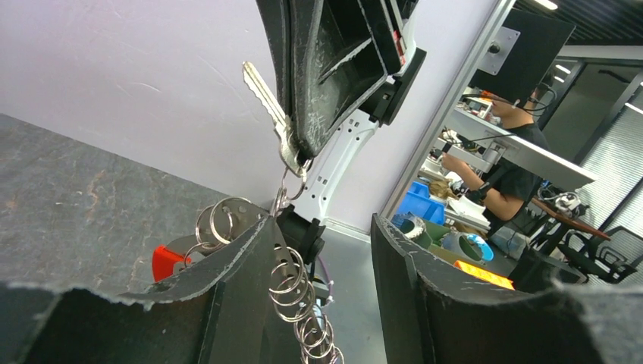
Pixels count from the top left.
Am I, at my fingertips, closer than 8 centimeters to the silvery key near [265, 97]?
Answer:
yes
